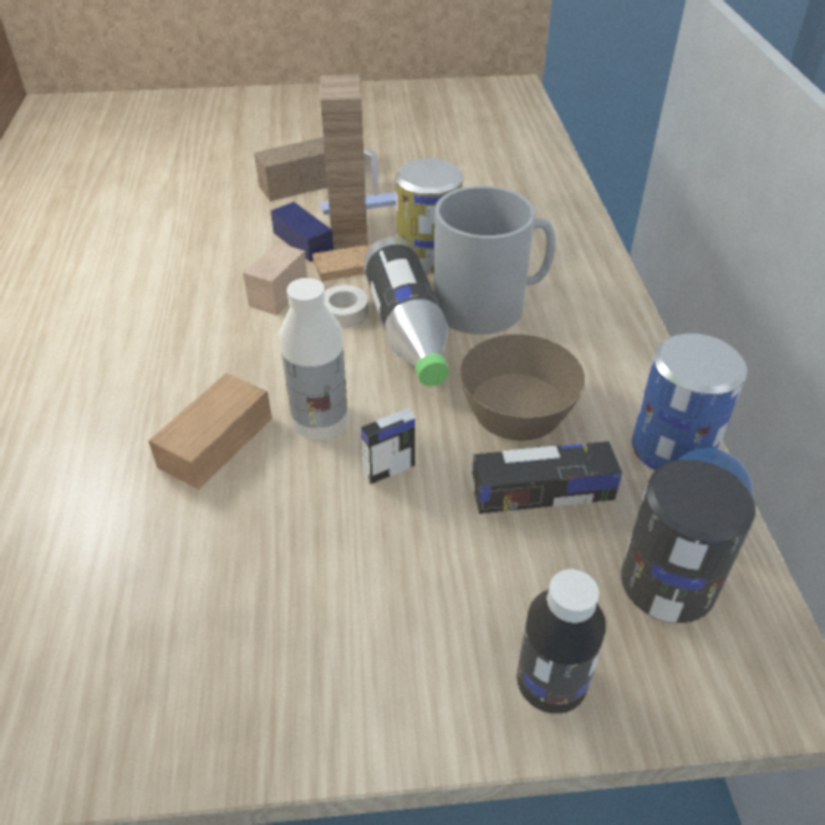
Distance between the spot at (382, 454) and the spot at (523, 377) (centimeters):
19cm
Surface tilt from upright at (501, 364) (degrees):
21 degrees
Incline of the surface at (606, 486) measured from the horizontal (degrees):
90 degrees
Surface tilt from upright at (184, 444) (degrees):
90 degrees
